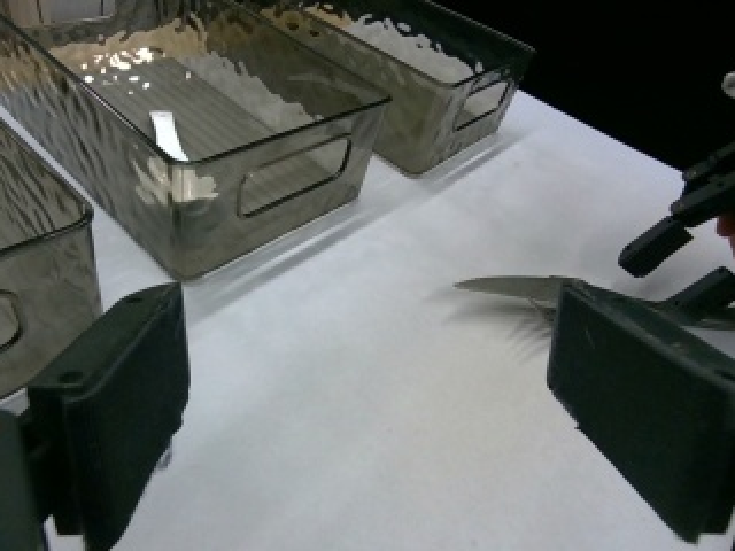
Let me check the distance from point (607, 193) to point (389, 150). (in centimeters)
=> 20.5 cm
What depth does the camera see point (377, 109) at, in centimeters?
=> 29.3 cm
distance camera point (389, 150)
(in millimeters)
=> 389 mm
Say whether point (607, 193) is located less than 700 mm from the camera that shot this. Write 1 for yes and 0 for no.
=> 1
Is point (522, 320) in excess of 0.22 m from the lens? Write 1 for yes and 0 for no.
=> 1
